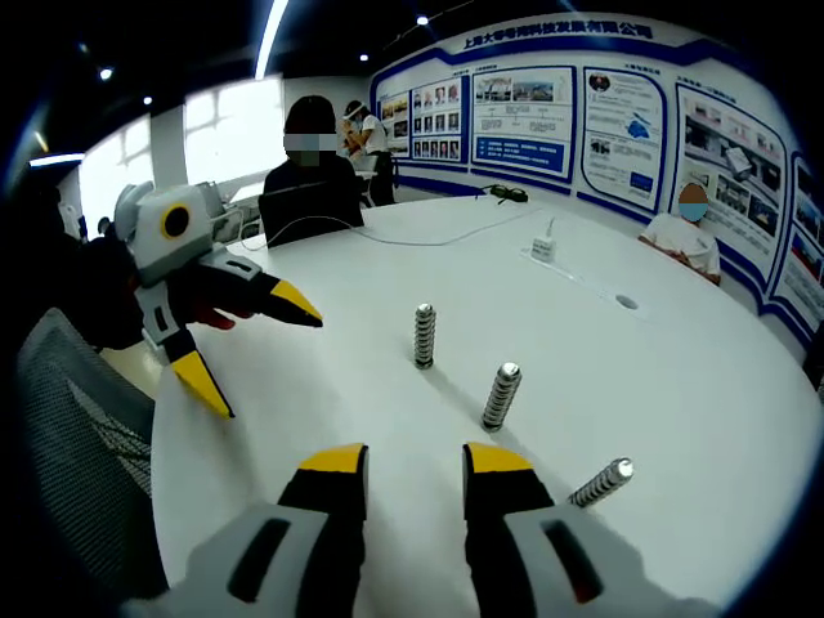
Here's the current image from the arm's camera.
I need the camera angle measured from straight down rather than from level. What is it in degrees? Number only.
57
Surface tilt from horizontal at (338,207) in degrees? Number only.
81
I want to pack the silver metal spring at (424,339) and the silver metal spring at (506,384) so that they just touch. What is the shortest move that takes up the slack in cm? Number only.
6.7
